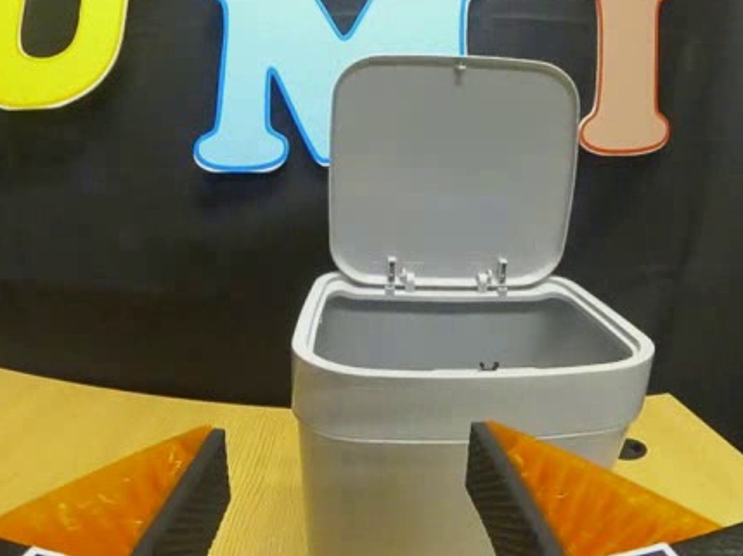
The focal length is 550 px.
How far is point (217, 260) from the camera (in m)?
0.683
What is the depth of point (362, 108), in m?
0.416
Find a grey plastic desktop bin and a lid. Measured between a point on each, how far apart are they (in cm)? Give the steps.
Grey plastic desktop bin: pixel (452, 340), depth ≈ 45.3 cm
Lid: pixel (452, 123), depth ≈ 41.5 cm
Difference in the image plane ≈ 20.3 cm
Depth difference = 45.3 - 41.5 = 3.8 cm
Total distance = √(difference in the image plane² + depth difference²) = √(20.3² + 3.8²) = 20.7 cm
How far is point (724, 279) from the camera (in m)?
0.695
